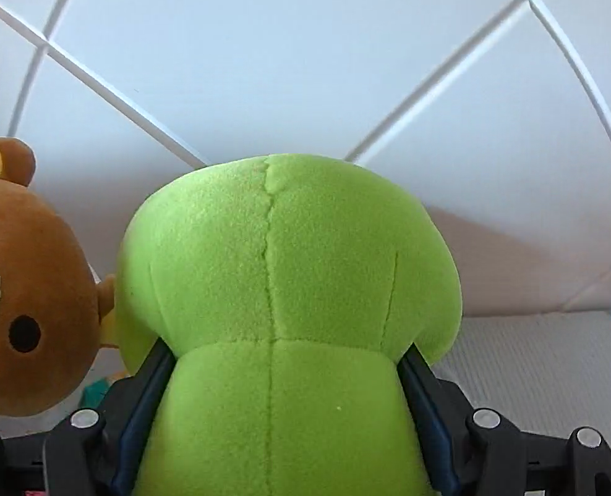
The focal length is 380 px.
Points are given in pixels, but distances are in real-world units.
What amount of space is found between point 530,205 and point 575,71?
19.4 cm

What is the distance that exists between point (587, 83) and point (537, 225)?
0.697 feet

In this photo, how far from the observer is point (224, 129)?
1.480 ft

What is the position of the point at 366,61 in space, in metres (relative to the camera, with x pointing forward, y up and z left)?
(0.386, 0.208, -0.071)

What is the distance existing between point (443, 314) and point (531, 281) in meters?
0.51

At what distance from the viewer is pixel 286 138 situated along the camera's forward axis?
1.478ft

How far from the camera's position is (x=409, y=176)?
0.46m

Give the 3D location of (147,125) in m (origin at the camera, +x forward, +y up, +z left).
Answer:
(0.456, 0.164, 0.209)

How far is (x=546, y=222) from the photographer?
0.46 metres

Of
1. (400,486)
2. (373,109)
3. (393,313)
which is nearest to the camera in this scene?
(400,486)

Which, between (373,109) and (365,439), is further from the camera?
(373,109)

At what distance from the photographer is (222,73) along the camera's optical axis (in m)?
0.41

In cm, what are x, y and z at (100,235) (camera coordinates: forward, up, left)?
(56.8, 2.0, 34.0)

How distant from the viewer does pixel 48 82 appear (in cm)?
42.5

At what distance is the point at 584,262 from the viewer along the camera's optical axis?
0.49 m

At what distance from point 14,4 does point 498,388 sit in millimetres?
869

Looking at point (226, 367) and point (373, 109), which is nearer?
point (226, 367)

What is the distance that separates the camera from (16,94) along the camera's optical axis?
1.433ft

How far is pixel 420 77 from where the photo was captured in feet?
1.27

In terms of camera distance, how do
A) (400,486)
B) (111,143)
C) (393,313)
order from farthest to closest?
(111,143)
(393,313)
(400,486)

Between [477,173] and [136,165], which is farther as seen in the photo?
[136,165]

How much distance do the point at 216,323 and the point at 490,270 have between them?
0.52m

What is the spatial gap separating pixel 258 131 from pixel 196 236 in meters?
0.38
